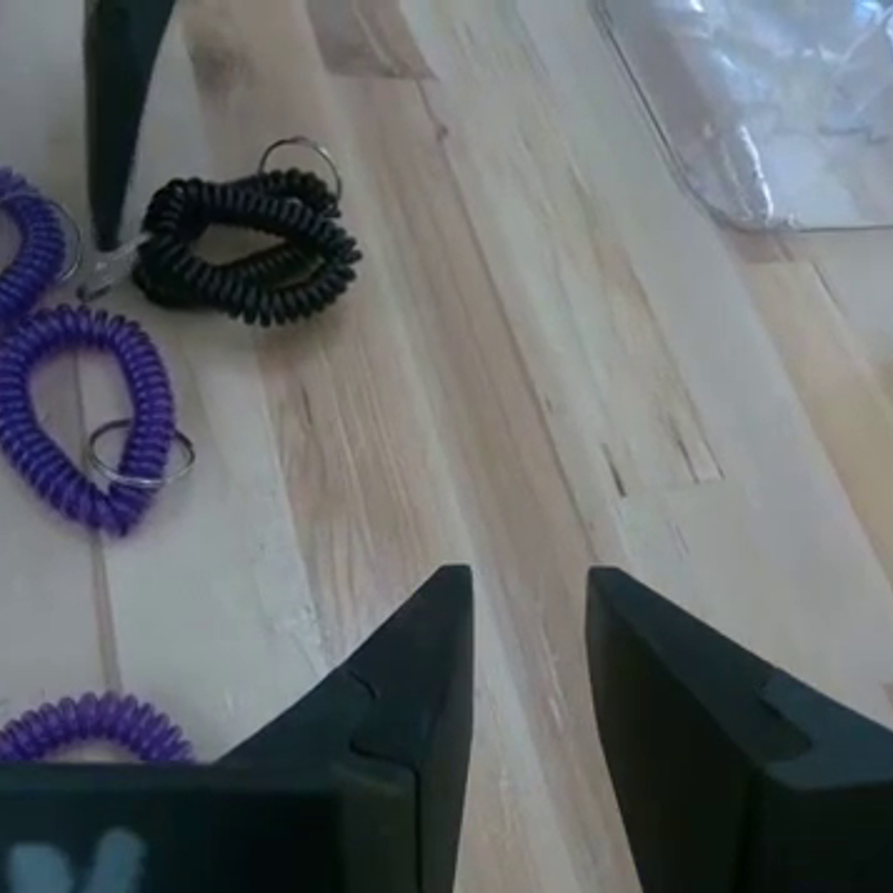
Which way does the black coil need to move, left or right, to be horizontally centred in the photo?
Right
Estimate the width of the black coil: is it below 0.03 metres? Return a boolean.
False
